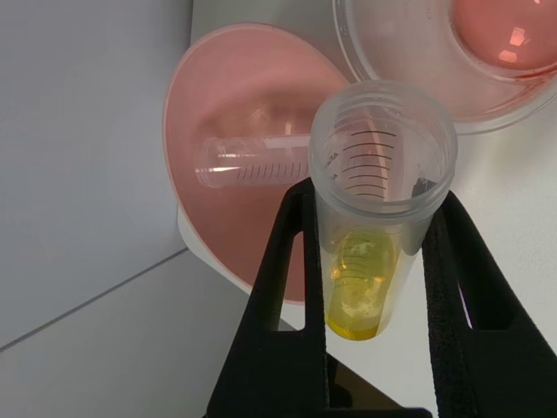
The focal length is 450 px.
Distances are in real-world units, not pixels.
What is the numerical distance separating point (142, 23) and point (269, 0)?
85 mm

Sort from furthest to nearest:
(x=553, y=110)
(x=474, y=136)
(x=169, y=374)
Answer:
1. (x=169, y=374)
2. (x=474, y=136)
3. (x=553, y=110)

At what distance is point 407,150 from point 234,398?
0.249 feet

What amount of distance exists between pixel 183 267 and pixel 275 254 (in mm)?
389

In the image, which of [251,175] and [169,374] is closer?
[251,175]

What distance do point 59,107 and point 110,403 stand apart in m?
0.334

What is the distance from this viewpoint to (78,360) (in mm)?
413

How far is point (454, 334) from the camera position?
0.248 feet

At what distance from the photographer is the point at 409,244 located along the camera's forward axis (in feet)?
0.355

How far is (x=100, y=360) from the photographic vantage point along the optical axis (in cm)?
43.8

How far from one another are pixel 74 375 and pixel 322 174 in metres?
0.400

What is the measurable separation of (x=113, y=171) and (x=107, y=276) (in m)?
0.100

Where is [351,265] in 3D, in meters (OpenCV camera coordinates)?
(0.020, 0.015, 0.119)

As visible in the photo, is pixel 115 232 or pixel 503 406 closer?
pixel 503 406

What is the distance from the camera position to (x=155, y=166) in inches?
14.72

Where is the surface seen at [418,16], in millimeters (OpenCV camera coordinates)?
(74, -101, 227)

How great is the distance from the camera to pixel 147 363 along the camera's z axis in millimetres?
509

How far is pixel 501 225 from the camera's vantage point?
0.783 feet

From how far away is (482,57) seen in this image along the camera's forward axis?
212mm

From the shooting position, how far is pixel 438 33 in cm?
22.3

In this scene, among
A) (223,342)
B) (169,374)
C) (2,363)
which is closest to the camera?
(2,363)

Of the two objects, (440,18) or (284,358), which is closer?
(284,358)

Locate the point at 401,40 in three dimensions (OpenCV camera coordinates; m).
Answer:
(0.068, -0.092, 0.237)
